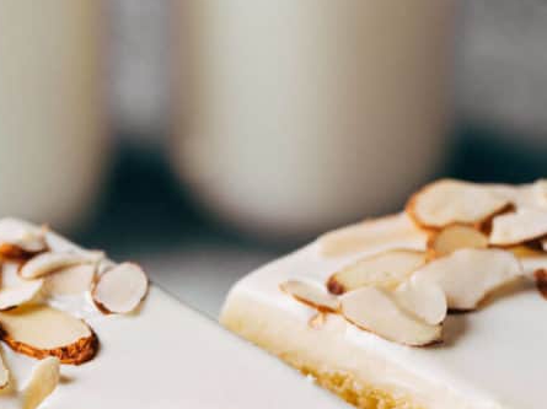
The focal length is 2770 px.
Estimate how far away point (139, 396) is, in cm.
44.1
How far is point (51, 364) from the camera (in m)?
0.444
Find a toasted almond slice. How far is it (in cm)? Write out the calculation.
Position in the image: (373, 236)
Opposite edges: (317, 243), (421, 230)
Span in the image = sqrt((421 - 317)**2 + (243 - 230)**2) = 105 px
Actual span ~ 1.8 cm
Depth = focal length * actual span / span in the image = 2770 * 1.8 / 105 = 47.5 cm
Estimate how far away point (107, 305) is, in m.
0.459
